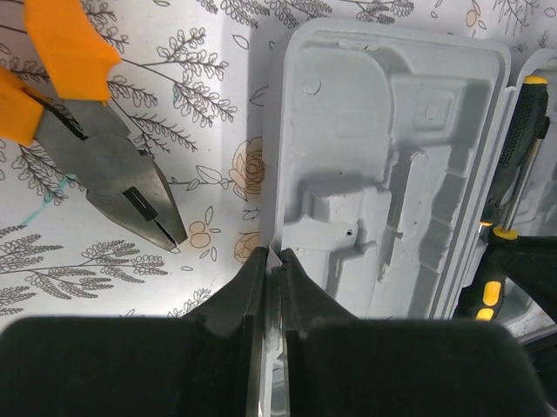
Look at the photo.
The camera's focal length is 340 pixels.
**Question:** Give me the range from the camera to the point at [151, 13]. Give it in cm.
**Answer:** approximately 10.9 centimeters

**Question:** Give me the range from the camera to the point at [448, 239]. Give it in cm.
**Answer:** approximately 19.6 centimeters

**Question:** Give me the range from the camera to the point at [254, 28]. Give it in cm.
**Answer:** approximately 12.5 centimeters

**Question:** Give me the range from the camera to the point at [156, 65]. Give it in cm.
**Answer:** approximately 11.6 centimeters

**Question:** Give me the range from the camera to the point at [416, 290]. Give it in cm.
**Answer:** approximately 22.0 centimeters

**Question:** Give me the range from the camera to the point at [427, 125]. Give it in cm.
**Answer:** approximately 17.4 centimeters

